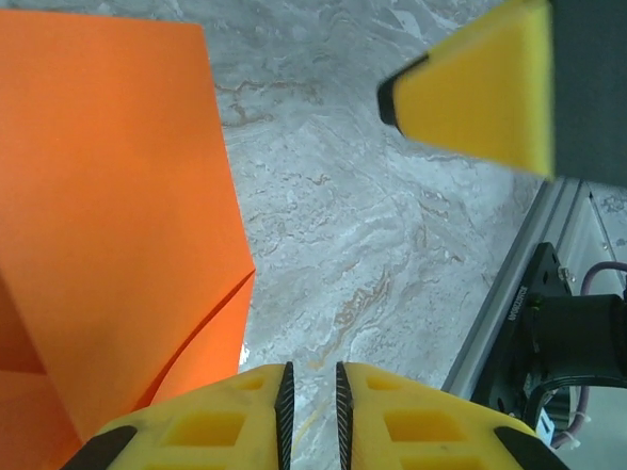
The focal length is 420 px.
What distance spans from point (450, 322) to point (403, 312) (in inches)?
2.02

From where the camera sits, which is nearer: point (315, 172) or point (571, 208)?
point (315, 172)

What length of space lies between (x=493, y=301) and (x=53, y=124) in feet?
1.014

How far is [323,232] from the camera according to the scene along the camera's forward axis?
0.687 ft

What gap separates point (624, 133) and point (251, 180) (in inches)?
5.32

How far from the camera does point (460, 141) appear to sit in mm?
98

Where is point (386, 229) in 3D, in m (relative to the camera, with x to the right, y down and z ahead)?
(0.042, -0.003, 0.244)

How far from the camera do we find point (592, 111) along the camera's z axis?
8.3 cm

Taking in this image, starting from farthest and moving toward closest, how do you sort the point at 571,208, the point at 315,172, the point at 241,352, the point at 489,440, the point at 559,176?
the point at 571,208 → the point at 315,172 → the point at 241,352 → the point at 559,176 → the point at 489,440

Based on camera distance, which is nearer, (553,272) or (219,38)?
(219,38)

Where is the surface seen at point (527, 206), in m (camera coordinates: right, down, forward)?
(0.205, -0.028, 0.400)

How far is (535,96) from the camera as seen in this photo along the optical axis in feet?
0.275

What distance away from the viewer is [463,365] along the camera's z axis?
0.277 metres

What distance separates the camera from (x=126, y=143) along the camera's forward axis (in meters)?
0.109

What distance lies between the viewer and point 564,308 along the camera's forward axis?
31.2 centimetres

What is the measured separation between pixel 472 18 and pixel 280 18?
10.18 inches

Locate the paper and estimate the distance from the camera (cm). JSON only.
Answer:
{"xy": [92, 185], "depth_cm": 9.9}

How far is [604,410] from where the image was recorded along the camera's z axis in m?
0.442
